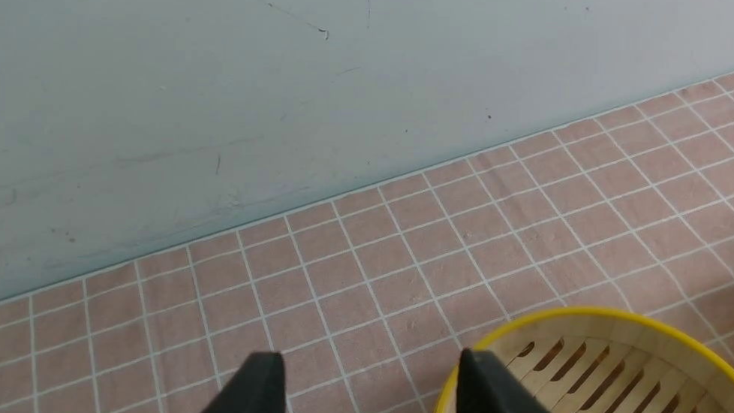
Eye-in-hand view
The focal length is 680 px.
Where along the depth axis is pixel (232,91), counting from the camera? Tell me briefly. Its depth is about 56.3 cm.
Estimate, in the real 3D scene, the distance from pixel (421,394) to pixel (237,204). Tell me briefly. It comes to 25.8 cm.
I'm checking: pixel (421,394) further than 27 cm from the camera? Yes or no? Yes
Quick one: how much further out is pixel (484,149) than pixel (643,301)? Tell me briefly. Pixel (484,149) is 13.7 cm farther back.
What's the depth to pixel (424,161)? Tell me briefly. It's roughly 70.1 cm from the lens.
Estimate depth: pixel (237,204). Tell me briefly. Somewhere near 65.7 cm.
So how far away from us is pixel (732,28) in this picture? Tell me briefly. Its depth is about 70.8 cm.
